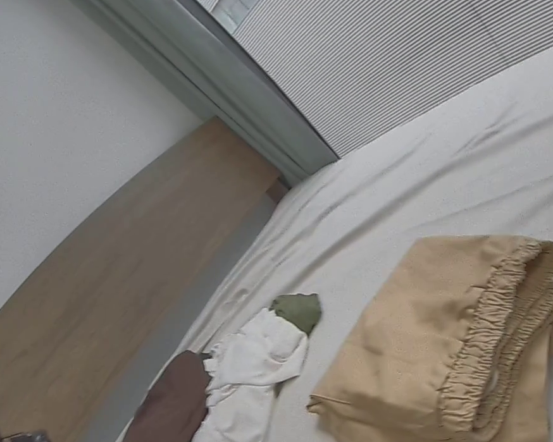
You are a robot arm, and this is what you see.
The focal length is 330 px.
Check whether point (307, 203) lies at a greater depth than point (445, 383). Answer: yep
Can you tell how far point (240, 392) is from the camera (inches)? Answer: 16 inches
quick check: point (107, 23) or point (236, 311) closer to cam? Answer: point (236, 311)
Which object lies further away from the lens, point (229, 258) or point (484, 188)? Answer: point (229, 258)
Estimate the distance that separates point (307, 203) and point (240, 392). (in inches) Answer: 29 inches
What is the true 3D distance from point (445, 383) to point (484, 188) (inches)? Answer: 13 inches
